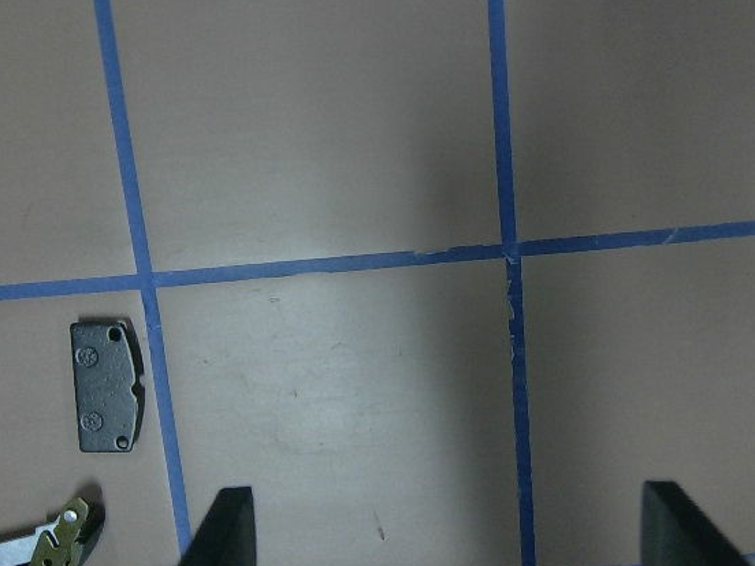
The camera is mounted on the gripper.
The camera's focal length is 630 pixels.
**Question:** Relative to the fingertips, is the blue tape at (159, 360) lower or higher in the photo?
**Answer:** Higher.

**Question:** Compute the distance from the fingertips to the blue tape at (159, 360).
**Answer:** 31.6 cm.

